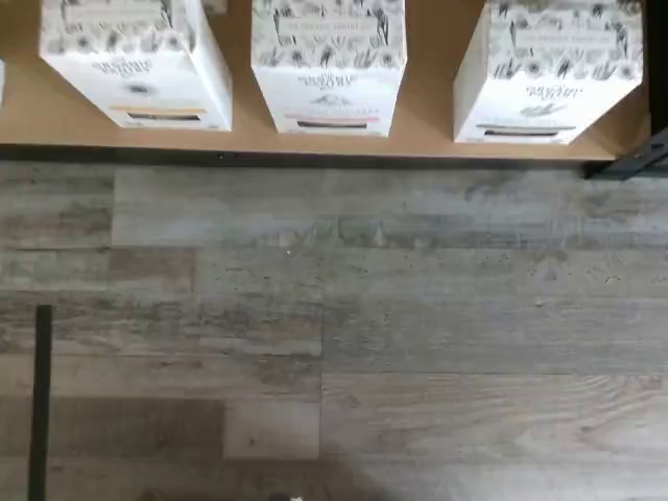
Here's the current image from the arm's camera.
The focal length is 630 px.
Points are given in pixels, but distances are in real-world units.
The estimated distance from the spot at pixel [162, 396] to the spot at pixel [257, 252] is 195 mm.
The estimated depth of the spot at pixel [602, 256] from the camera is 729 mm.
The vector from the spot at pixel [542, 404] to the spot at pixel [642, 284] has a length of 180 mm.
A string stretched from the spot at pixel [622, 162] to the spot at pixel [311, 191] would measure 341 mm.
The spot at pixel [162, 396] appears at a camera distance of 716 mm.
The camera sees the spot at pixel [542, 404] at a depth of 709 mm.
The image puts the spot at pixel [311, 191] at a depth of 742 mm.
